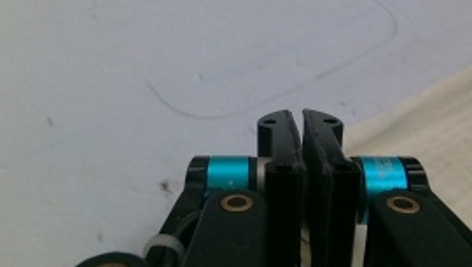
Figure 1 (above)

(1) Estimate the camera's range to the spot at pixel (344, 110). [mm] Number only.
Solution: 168
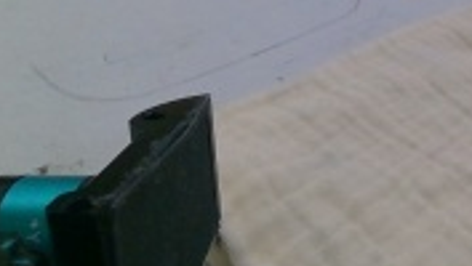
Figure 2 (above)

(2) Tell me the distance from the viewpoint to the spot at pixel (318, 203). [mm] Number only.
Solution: 174
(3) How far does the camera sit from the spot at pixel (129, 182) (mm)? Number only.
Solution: 75
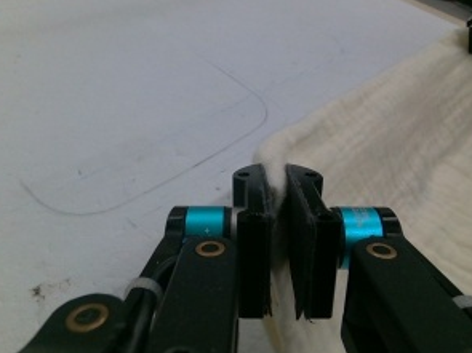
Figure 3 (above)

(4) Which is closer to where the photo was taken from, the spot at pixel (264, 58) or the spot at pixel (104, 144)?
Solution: spot at pixel (104, 144)
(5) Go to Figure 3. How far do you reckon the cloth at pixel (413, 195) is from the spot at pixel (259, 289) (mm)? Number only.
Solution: 142
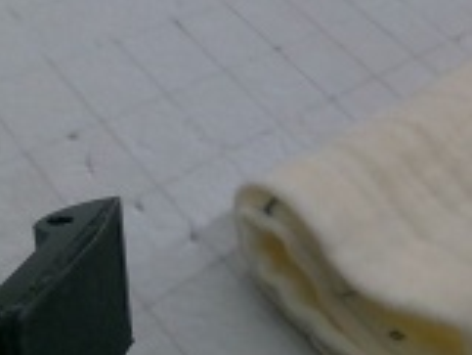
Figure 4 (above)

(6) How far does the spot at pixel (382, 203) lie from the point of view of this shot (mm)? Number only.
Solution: 119
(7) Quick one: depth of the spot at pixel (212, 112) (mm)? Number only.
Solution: 170
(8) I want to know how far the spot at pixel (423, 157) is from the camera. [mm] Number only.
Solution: 136
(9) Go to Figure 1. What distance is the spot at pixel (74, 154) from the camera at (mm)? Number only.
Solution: 149
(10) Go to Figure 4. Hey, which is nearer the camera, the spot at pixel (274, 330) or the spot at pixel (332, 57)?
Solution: spot at pixel (274, 330)
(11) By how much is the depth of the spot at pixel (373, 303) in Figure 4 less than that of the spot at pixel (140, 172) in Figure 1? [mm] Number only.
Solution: 44
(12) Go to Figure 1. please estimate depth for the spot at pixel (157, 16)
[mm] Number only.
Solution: 205
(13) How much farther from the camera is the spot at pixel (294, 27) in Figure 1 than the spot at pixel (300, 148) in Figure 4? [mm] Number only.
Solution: 38
